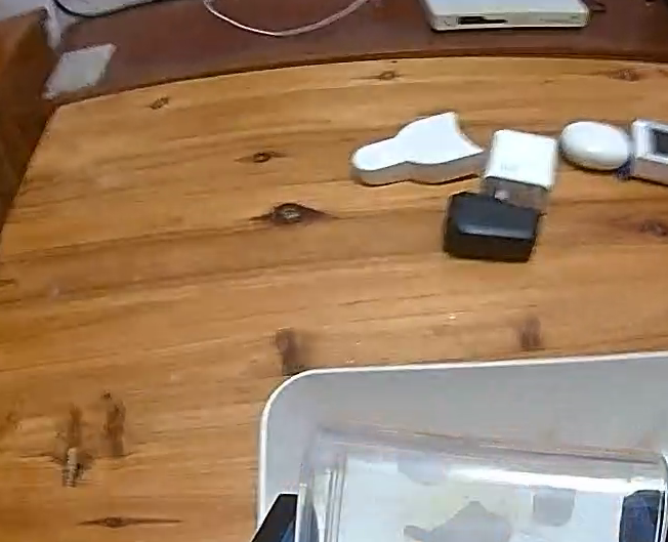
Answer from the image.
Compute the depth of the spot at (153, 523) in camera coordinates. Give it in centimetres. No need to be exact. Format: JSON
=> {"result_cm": 29}
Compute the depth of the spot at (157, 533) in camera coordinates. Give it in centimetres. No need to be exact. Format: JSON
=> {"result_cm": 28}
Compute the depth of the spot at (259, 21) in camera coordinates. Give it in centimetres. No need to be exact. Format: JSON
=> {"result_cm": 122}
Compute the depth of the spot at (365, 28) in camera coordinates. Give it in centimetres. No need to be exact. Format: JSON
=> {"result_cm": 116}
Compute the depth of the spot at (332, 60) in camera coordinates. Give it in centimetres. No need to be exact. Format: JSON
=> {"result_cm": 110}
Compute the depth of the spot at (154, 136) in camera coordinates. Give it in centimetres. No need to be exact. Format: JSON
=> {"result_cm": 50}
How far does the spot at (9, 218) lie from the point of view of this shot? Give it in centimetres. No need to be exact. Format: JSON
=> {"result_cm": 45}
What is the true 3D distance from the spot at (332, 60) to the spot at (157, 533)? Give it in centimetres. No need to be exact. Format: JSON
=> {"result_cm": 96}
